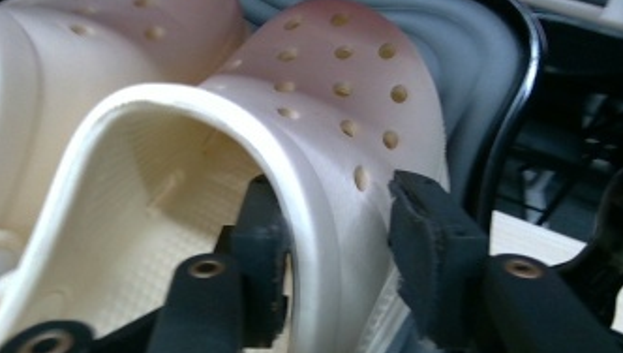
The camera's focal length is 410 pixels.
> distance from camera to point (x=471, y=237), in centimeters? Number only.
7.7
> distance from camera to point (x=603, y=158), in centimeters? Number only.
121.5
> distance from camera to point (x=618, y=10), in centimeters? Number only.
104.6
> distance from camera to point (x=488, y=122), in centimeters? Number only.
22.3
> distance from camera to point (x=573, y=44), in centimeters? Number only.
108.7
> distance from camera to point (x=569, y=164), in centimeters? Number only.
119.6
